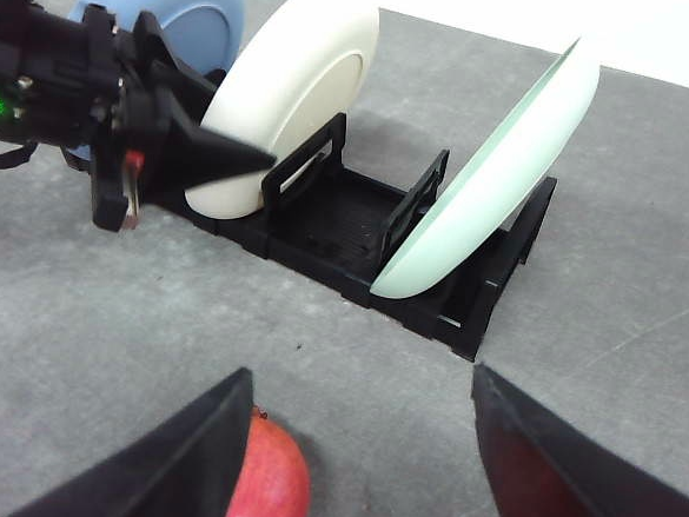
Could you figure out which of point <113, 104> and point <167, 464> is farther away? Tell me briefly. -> Point <113, 104>.
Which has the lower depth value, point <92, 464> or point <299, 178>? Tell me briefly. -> It looks like point <92, 464> is nearer.
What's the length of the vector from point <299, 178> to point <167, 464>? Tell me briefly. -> That's roughly 37.7cm.
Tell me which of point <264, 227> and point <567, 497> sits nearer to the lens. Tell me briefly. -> Point <567, 497> is in front.
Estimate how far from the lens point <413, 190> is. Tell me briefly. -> 36.6cm.
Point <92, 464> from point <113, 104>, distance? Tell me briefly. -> My estimate is 20.0cm.
